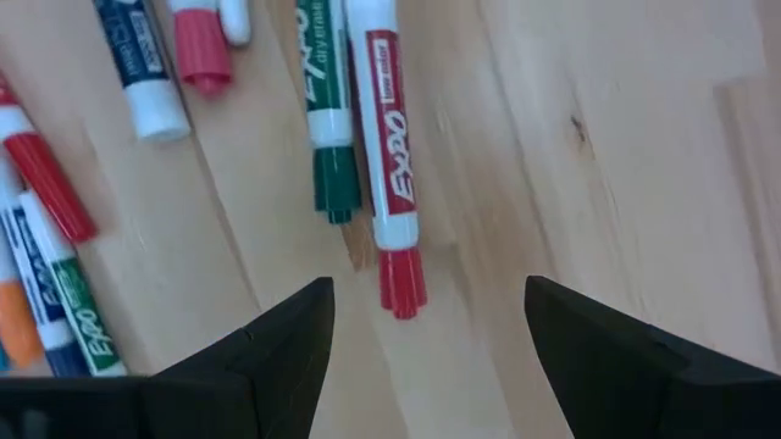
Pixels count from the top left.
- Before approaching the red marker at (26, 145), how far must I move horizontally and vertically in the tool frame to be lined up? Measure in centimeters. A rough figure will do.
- To line the gripper up with the red marker at (26, 145) in its own frame, it should move 15 cm to the left and 3 cm up.
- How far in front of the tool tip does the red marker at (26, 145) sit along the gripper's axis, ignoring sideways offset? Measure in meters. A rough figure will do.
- The red marker at (26, 145) lies ahead of the gripper tips, along the gripper axis, by 0.06 m.
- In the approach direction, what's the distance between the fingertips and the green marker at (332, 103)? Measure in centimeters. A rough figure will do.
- In the pointing direction, the distance still to close between the jaws and the green marker at (332, 103) is 5 cm.
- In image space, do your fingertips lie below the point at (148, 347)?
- No.
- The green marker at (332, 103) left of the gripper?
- Yes.
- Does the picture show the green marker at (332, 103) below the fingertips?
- No.
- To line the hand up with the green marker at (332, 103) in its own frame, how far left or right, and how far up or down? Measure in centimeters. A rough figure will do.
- In the end effector's frame, pointing the fingers straight at the green marker at (332, 103) calls for a shift of 3 cm to the left and 5 cm up.
